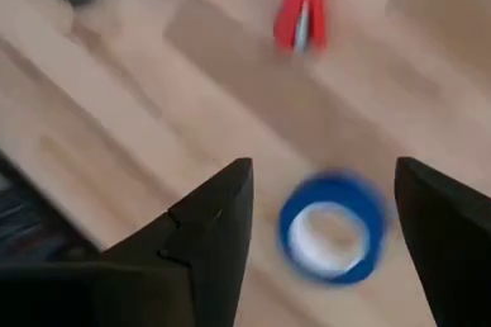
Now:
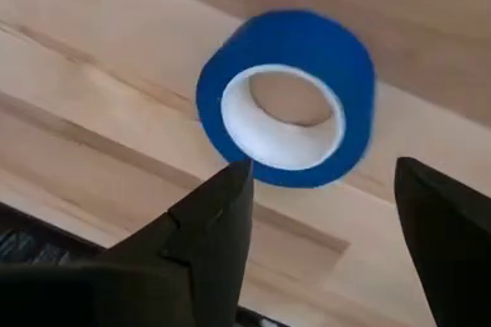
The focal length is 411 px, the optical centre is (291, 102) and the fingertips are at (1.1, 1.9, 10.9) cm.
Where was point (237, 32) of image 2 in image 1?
[305, 180]
